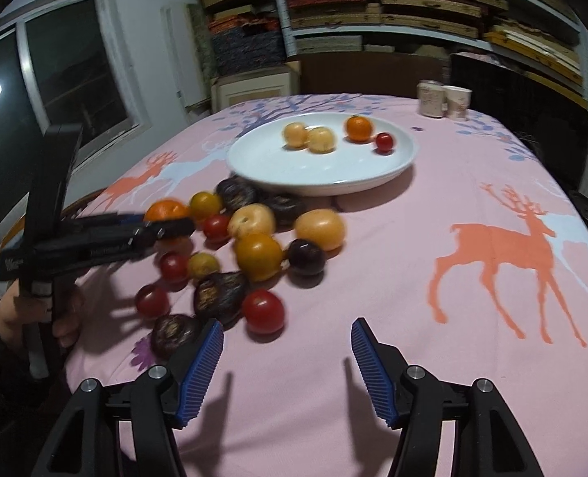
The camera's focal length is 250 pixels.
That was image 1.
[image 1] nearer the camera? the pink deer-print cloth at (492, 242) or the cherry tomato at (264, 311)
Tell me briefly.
The cherry tomato sits closer.

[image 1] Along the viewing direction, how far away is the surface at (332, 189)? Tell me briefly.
Maybe 24.0 cm.

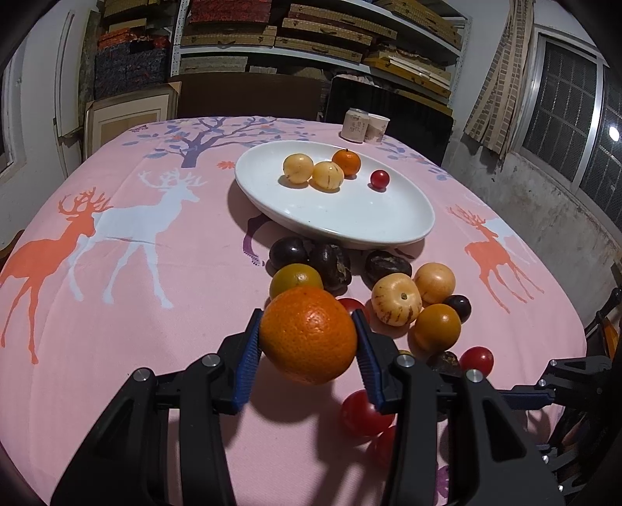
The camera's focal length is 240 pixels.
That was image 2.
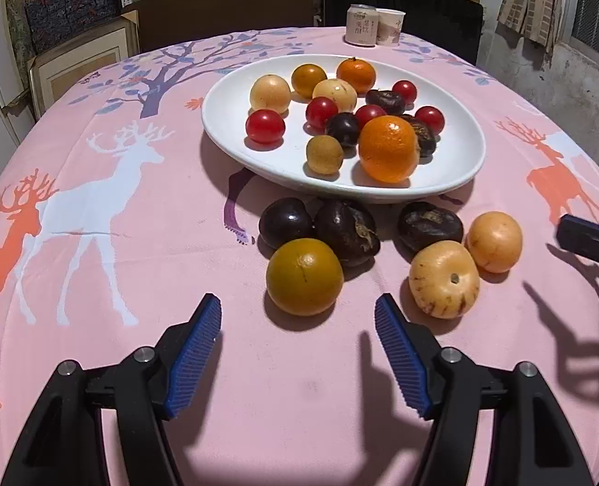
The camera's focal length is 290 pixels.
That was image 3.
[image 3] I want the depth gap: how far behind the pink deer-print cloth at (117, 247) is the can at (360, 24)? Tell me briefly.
My estimate is 26.7 cm.

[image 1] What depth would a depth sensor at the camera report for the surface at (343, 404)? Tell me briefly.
Approximately 11.9 cm.

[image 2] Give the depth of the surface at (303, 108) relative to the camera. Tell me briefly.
Its depth is about 122.2 cm.

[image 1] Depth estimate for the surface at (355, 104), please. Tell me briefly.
The camera is 58.6 cm from the surface at (355, 104).

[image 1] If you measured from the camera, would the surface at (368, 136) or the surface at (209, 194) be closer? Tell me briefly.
I'd say the surface at (209, 194).

